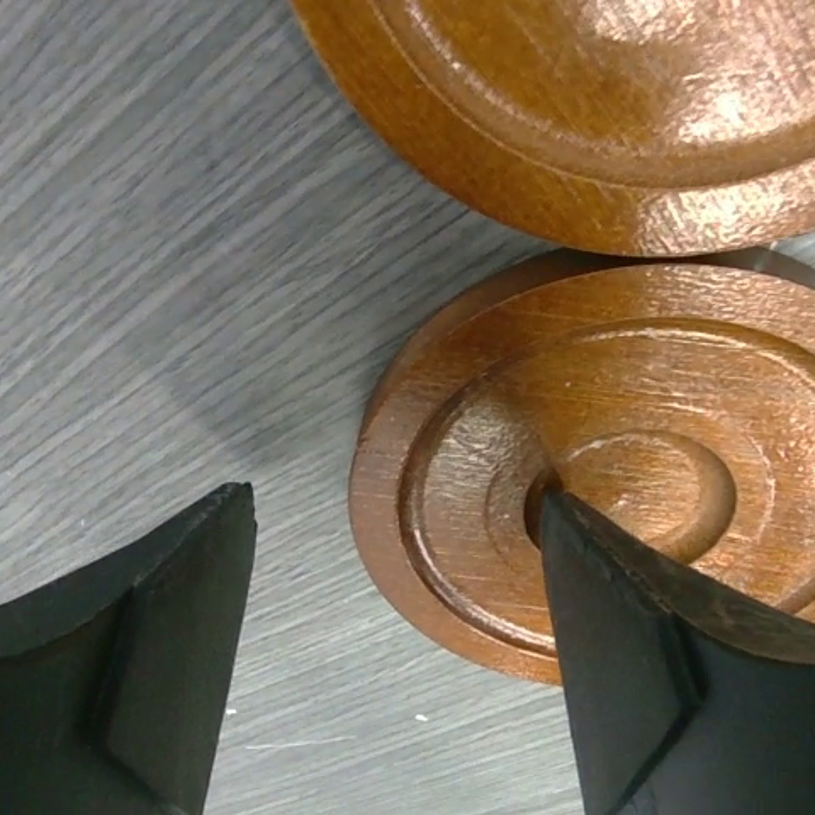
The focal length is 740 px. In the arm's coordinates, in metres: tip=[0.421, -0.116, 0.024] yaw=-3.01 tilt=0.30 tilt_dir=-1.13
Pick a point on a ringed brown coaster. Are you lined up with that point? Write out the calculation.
Ringed brown coaster: at (690, 389)
Going straight down, the gripper lands at: (395, 500)
Offset right in the image ≈ 0.051 m
Offset up in the image ≈ 0.033 m
Image right, in the arm's axes = (cos(yaw), sin(yaw)) = (cos(-3.01), sin(-3.01)) = (-0.991, -0.131)
Image up, in the arm's axes = (-sin(yaw), cos(yaw)) = (0.131, -0.991)
Move = offset right × image right + offset up × image up = 0.051 × (-0.991, -0.131) + 0.033 × (0.131, -0.991) = (-0.046, -0.039) m
Target = tip + move = (0.421, -0.116) + (-0.046, -0.039) = (0.375, -0.155) m
Distance to move = √((-0.046)² + (-0.039)²) = 0.060 m
Lined up (within 0.02 m)? 0.060 ≥ 0.02, so no
